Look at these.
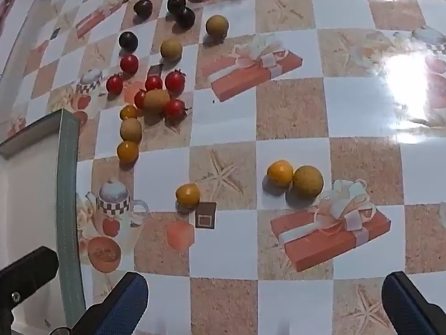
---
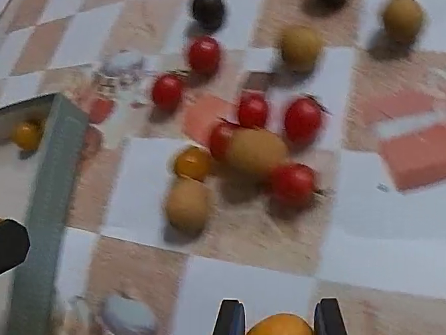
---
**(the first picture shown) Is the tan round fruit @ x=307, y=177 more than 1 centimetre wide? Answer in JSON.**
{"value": true}

